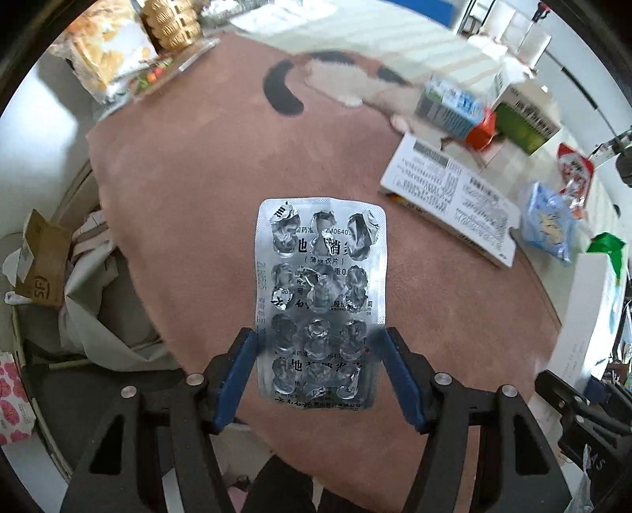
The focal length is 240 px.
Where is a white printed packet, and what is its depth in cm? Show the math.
Pixel: (319, 250)
Edges: (256, 304), (384, 304)
Span in pixels = 384 - 256 = 128 px
Actual span ≈ 6.5 cm
Depth = focal length · actual span / span in pixels = 240 · 6.5 / 128 = 12.2 cm
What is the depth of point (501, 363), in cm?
17.0
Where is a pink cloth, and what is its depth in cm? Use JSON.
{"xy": [187, 163], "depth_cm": 20.8}
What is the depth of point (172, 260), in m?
0.191
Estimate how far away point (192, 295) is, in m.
0.186
